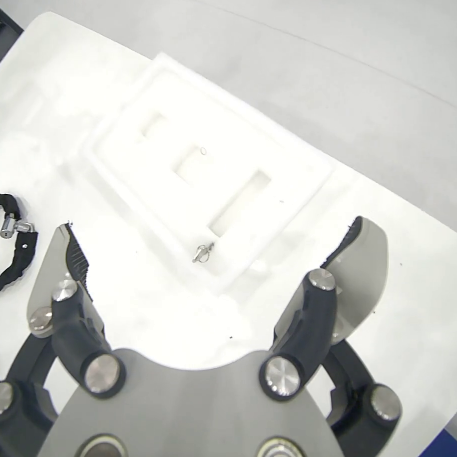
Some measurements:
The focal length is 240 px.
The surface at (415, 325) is 0 centimetres above the table.
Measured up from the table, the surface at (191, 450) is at 26 centimetres.
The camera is 31 centimetres above the table.
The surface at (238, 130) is 3 centimetres above the table.
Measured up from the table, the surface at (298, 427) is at 25 centimetres.
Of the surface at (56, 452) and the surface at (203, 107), the surface at (203, 107) is lower.
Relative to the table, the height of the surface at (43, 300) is 24 centimetres.
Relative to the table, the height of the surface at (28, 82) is 0 centimetres.
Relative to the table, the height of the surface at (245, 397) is 25 centimetres.
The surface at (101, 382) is 26 centimetres above the table.
